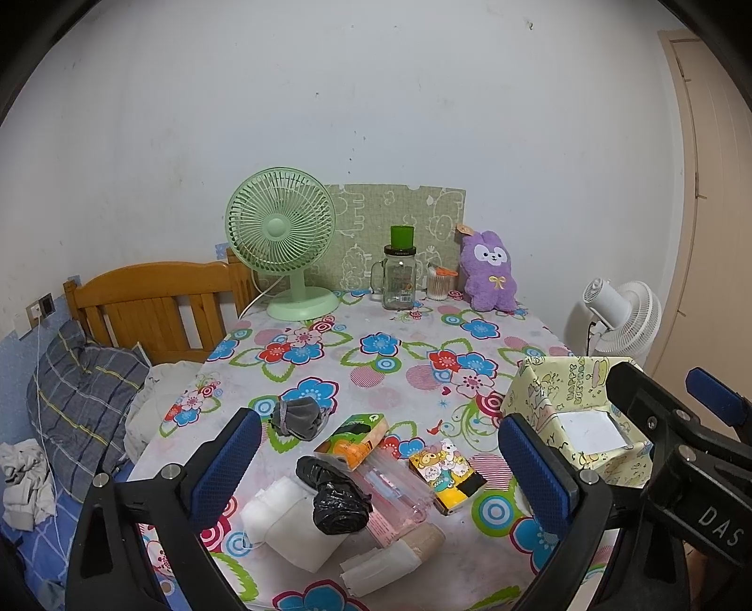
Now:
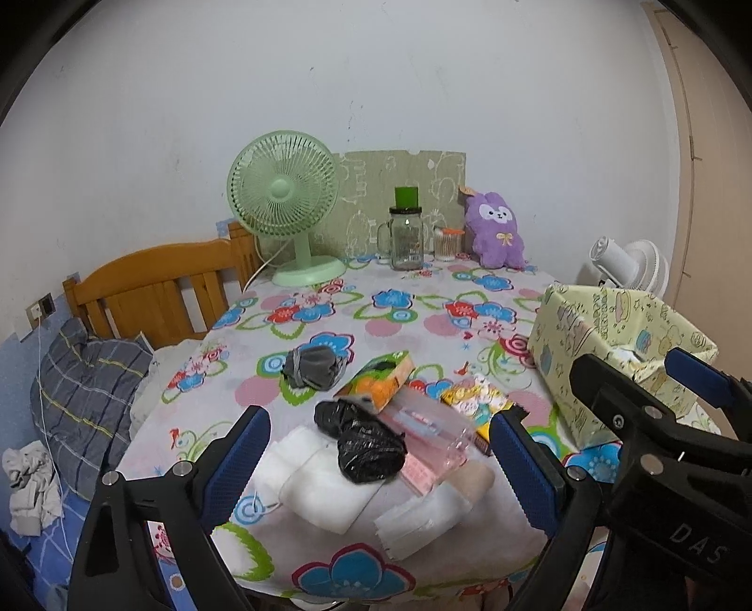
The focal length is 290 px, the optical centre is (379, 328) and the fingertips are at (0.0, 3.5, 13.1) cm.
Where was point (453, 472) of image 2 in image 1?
[410, 530]
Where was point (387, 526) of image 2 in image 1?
[350, 569]
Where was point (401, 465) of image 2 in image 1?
[365, 523]
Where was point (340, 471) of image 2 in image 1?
[314, 524]
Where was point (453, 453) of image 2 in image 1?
[411, 516]
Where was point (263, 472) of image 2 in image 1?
[251, 515]
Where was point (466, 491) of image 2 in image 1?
[418, 549]
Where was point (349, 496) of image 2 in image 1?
[321, 543]
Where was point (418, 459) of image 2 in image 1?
[382, 516]
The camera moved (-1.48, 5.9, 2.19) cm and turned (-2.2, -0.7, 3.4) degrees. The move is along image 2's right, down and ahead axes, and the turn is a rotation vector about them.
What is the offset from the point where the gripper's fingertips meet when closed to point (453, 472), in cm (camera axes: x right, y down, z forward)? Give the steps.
In image 1: (410, 530)
Lens distortion: too large to triangulate
Estimated depth ≈ 18.5 cm
Right of the camera ≈ 5.3 cm
Down from the camera ≈ 10.3 cm
Offset = (right, down, depth) - fingertips = (5.3, 10.3, 18.5) - (0.0, 3.5, 13.1) = (5.3, 6.8, 5.4) cm
Between the fingers? no
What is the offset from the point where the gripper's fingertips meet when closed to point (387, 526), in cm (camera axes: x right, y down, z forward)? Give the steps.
In image 1: (350, 569)
Lens distortion: too large to triangulate
Estimated depth ≈ 15.4 cm
Right of the camera ≈ 0.5 cm
Down from the camera ≈ 12.6 cm
Offset = (right, down, depth) - fingertips = (0.5, 12.6, 15.4) - (0.0, 3.5, 13.1) = (0.5, 9.1, 2.3) cm
Between the fingers? no
